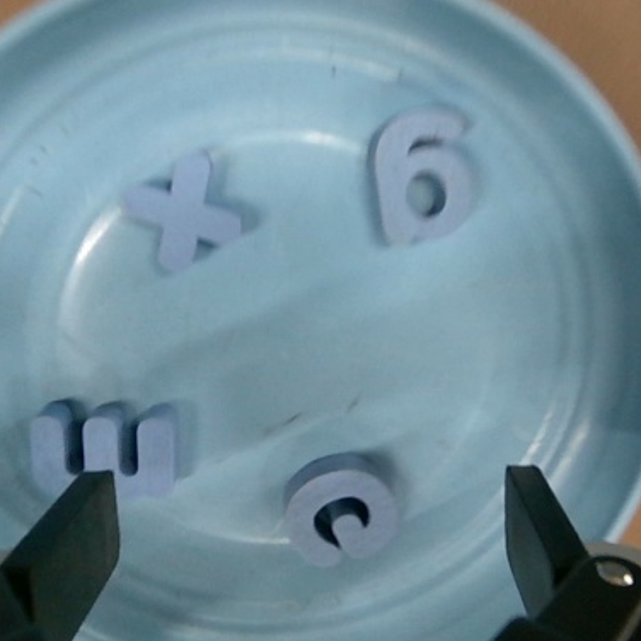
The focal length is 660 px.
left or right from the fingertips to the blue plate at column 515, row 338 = right
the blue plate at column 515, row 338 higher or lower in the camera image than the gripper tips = higher
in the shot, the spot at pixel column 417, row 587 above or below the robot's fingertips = below
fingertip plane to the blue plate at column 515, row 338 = 0.02 metres
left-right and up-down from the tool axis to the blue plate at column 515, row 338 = right: 0.06 metres; up: 0.03 metres
